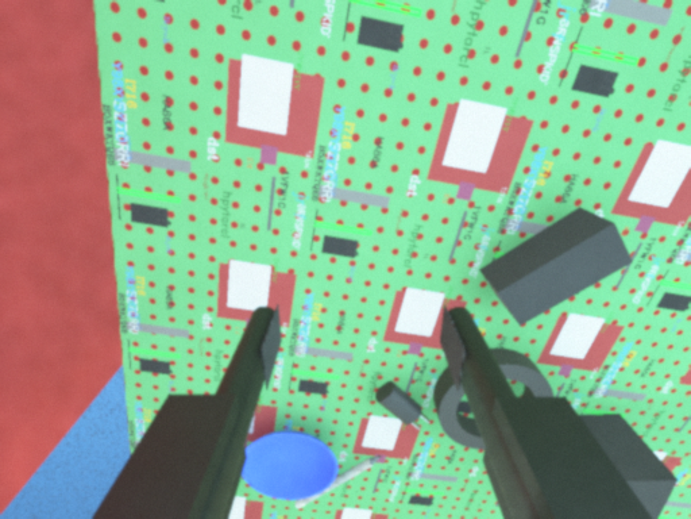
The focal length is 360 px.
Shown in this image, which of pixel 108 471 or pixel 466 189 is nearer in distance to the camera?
pixel 466 189

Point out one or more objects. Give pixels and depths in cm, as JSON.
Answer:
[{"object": "block", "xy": [556, 264], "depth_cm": 26.7}, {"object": "charger", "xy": [400, 403], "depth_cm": 35.0}, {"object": "pen", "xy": [342, 479], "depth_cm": 41.0}, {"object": "bowl", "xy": [289, 465], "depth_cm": 40.5}]

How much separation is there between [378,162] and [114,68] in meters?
0.194

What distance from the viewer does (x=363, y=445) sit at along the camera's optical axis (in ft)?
1.310

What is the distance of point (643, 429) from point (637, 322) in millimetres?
147

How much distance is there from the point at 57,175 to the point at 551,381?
0.707 m

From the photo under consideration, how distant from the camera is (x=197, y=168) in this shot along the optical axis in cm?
27.6

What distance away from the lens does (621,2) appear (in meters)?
0.236

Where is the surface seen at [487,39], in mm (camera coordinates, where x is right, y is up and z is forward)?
(96, 147, 244)

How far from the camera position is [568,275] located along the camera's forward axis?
0.271 m

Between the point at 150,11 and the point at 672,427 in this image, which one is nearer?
the point at 150,11

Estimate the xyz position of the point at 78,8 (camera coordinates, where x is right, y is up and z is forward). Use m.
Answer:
(-0.390, 0.366, 0.531)

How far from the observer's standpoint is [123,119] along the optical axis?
26.1cm

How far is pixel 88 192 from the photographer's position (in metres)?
0.619

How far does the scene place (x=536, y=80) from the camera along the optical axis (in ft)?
0.834

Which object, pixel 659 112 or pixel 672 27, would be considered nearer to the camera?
pixel 672 27

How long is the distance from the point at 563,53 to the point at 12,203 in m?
0.627

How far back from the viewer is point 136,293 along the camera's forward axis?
0.319 metres
